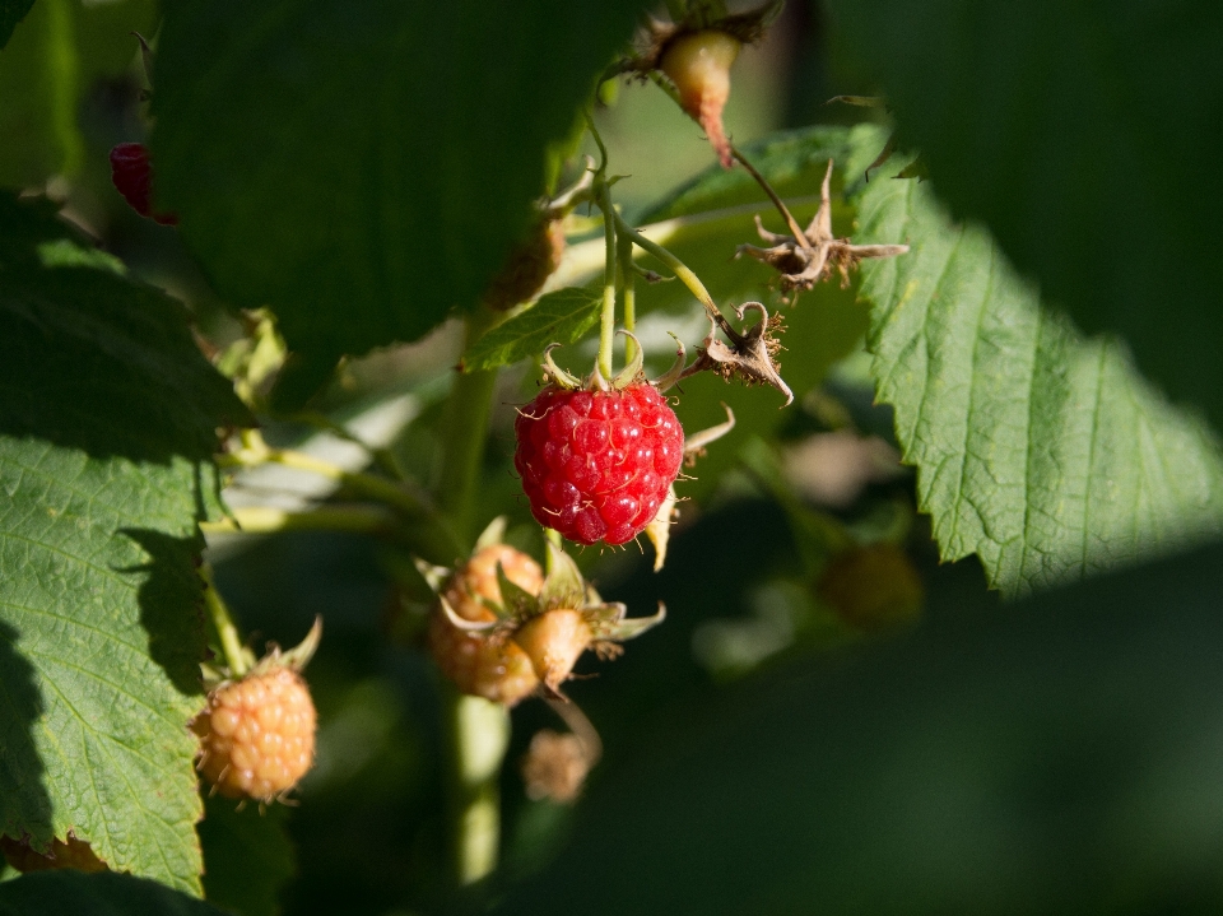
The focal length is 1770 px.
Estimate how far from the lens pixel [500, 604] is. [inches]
8.6 inches
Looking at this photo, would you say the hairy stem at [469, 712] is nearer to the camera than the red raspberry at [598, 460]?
no
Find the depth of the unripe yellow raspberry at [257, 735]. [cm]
21.1 centimeters
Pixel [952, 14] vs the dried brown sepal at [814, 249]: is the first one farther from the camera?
no
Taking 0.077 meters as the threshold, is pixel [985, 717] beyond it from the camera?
yes
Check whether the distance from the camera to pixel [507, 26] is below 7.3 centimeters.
no
